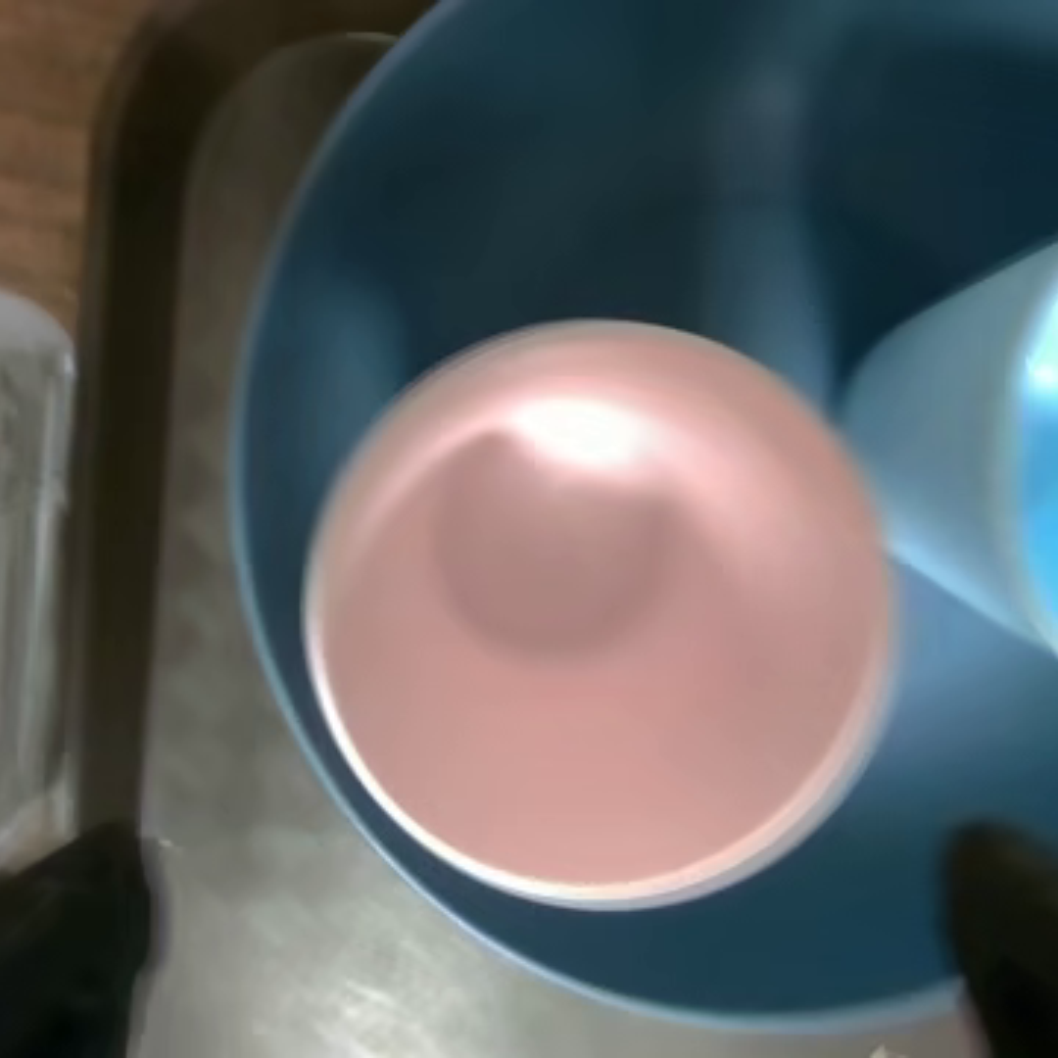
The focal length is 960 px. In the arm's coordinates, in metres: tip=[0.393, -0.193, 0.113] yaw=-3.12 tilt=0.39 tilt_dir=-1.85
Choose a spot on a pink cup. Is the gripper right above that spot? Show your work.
Pink cup: at (530, 674)
Going straight down, the gripper lands at: (504, 758)
Offset right in the image ~ 0.004 m
Offset up in the image ~ 0.009 m
Image right, in the arm's axes = (cos(yaw), sin(yaw)) = (cos(-3.12), sin(-3.12)) = (-1.000, -0.022)
Image up, in the arm's axes = (-sin(yaw), cos(yaw)) = (0.022, -1.000)
Move = offset right * image right + offset up * image up = 0.004 * (-1.000, -0.022) + 0.009 * (0.022, -1.000) = (-0.004, -0.009) m
New position = tip + move = (0.393, -0.193) + (-0.004, -0.009) = (0.389, -0.202) m
Distance to move = sqrt((-0.004)**2 + (-0.009)**2) = 0.010 m
Lined up (within 0.02 m)? 0.010 < 0.02, so yes
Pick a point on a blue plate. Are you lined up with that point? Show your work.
Blue plate: at (733, 171)
Going straight down, the gripper lands at: (504, 758)
Offset right in the image ~ 0.054 m
Offset up in the image ~ 0.100 m
Image right, in the arm's axes = (cos(yaw), sin(yaw)) = (cos(-3.12), sin(-3.12)) = (-1.000, -0.022)
Image up, in the arm's axes = (-sin(yaw), cos(yaw)) = (0.022, -1.000)
Move = offset right * image right + offset up * image up = 0.054 * (-1.000, -0.022) + 0.100 * (0.022, -1.000) = (-0.052, -0.101) m
New position = tip + move = (0.393, -0.193) + (-0.052, -0.101) = (0.341, -0.294) m
Distance to move = sqrt((-0.052)**2 + (-0.101)**2) = 0.114 m
Lined up (within 0.02 m)? 0.114 >= 0.02, so no
